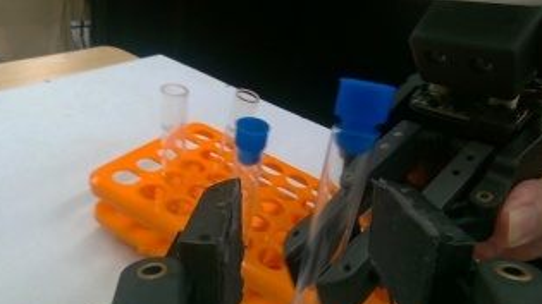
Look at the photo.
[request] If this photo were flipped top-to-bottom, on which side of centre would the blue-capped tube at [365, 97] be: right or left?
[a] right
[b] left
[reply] a
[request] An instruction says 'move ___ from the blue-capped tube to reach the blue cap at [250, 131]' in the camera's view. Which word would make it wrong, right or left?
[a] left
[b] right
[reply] b
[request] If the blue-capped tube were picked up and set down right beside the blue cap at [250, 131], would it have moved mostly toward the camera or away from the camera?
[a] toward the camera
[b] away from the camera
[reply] b
